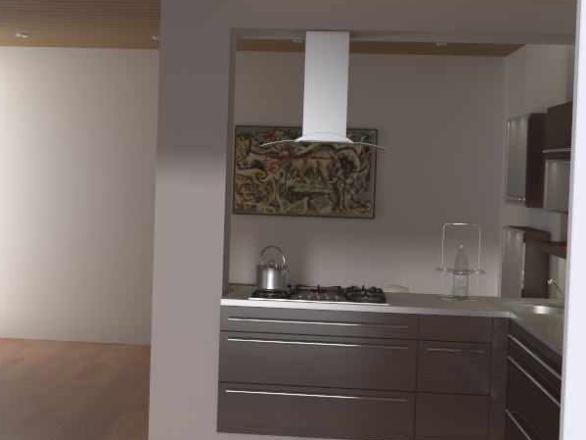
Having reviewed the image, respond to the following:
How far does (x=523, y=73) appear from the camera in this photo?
706 centimetres

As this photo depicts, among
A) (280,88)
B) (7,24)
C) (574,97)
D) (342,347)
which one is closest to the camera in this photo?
(574,97)

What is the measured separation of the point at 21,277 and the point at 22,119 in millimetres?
1469

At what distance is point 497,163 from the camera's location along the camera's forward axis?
778 centimetres

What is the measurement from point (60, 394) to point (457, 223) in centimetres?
302

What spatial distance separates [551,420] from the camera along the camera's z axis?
13.0ft

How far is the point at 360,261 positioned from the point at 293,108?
1501mm

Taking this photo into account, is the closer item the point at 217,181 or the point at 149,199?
the point at 217,181

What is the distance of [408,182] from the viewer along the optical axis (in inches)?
307

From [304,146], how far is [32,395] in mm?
3221

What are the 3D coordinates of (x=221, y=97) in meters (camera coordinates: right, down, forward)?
(-0.40, -0.69, 4.88)

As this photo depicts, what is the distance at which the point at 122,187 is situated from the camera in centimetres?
787

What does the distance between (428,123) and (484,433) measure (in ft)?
11.6

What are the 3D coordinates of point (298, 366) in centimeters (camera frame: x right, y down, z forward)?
(3, 82, 487)

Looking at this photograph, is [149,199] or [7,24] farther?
[149,199]

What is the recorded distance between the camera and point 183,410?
4.98 meters

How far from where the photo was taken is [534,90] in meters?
6.08

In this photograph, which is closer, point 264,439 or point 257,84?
point 264,439

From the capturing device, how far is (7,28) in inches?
268

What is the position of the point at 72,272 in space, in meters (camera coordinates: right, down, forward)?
(-2.03, 0.49, 7.93)

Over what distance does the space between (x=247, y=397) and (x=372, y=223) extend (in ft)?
10.6

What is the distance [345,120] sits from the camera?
4942mm

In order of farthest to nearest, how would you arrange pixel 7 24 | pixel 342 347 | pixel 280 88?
pixel 280 88 > pixel 7 24 > pixel 342 347
